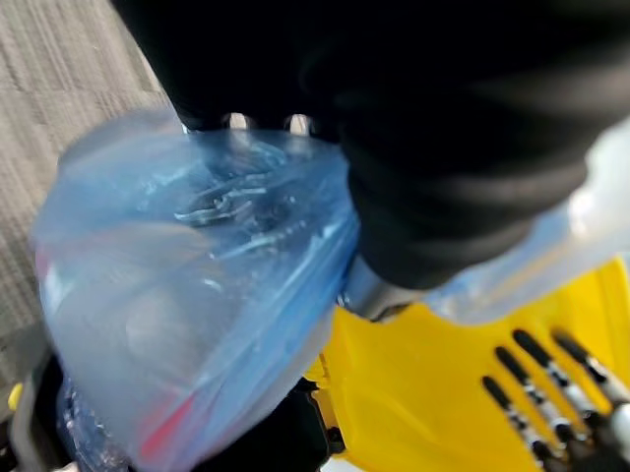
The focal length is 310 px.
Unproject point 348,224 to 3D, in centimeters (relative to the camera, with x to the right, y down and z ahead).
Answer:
(0.9, -0.9, 10.0)

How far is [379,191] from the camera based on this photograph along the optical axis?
58mm

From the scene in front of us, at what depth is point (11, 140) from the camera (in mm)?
445

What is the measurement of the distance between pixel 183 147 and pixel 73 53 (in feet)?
2.011

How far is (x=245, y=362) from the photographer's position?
0.319ft

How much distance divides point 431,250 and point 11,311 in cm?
59.6

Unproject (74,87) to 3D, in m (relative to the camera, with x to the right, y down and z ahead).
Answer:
(-0.413, -0.278, 0.512)

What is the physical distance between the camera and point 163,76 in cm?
8.8

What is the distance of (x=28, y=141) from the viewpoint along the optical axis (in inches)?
18.12

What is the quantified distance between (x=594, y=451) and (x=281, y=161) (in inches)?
8.69

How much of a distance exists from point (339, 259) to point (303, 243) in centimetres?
1.3

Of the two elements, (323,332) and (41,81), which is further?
(41,81)

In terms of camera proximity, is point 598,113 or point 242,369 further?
point 242,369

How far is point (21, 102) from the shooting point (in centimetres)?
45.6

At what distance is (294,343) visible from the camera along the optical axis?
4.00 inches

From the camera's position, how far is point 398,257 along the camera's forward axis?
68 millimetres

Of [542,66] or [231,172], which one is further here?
[231,172]

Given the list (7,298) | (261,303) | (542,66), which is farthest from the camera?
(7,298)

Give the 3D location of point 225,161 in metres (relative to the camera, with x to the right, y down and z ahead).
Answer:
(-0.037, -0.036, 0.120)

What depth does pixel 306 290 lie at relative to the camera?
97 millimetres

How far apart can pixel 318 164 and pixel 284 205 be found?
20 mm

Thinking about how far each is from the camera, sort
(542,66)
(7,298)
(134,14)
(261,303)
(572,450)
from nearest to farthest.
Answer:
(542,66)
(134,14)
(261,303)
(572,450)
(7,298)

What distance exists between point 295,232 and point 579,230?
12.1 cm
